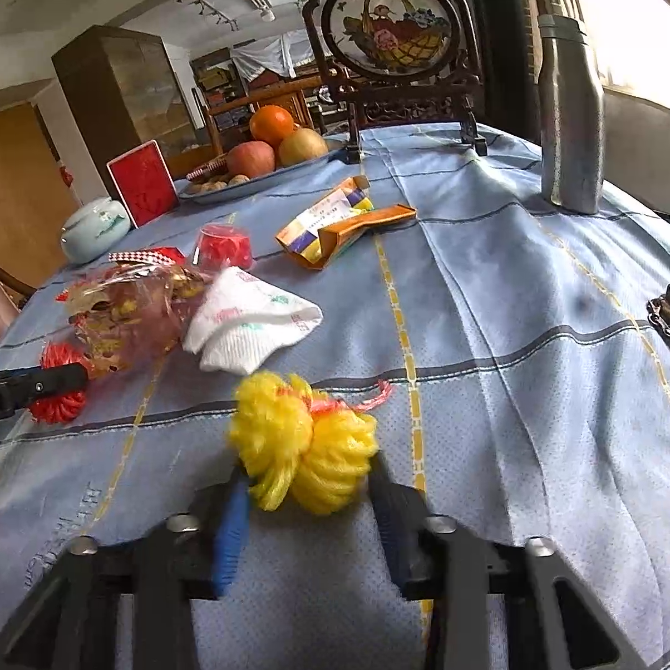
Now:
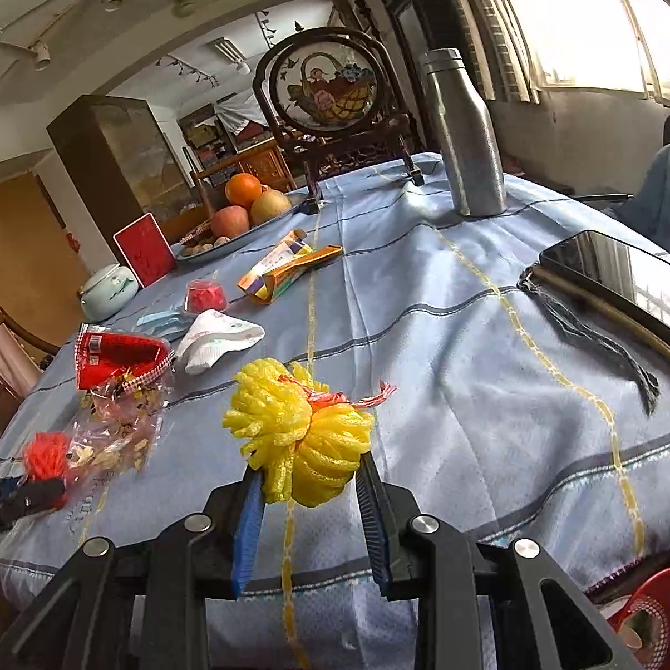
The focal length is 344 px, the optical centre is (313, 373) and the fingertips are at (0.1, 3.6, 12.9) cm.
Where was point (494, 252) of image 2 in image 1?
[610, 265]
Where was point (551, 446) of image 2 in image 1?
out of view
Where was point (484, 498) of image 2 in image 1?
[658, 634]
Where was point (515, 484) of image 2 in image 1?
out of view
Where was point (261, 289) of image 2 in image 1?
[310, 247]
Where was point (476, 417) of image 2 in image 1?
[649, 517]
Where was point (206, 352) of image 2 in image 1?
[240, 345]
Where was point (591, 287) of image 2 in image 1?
out of view
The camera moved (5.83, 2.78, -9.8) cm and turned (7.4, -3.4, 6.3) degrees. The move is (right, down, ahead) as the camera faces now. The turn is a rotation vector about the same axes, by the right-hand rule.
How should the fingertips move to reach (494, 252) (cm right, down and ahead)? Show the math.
Same point in image 1: (610, 265)
Lens distortion: too large to triangulate
Estimated depth ≈ 27.1 cm
Right of the camera ≈ 16.7 cm
Down from the camera ≈ -11.1 cm
From the fingertips = (right, down, depth) - fingertips = (16.7, -11.1, 27.1) - (0.1, 3.6, 12.9) = (16.6, -14.7, 14.2) cm
Between the fingers? no
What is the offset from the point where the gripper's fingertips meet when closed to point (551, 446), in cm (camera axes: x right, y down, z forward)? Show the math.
Same point in image 1: out of view, so can't triangulate
Estimated depth ≈ 12.1 cm
Right of the camera ≈ 10.4 cm
Down from the camera ≈ 3.2 cm
From the fingertips = (right, down, depth) - fingertips = (10.4, 3.2, 12.1) - (0.1, 3.6, 12.9) = (10.3, -0.4, -0.8) cm
Between the fingers? no
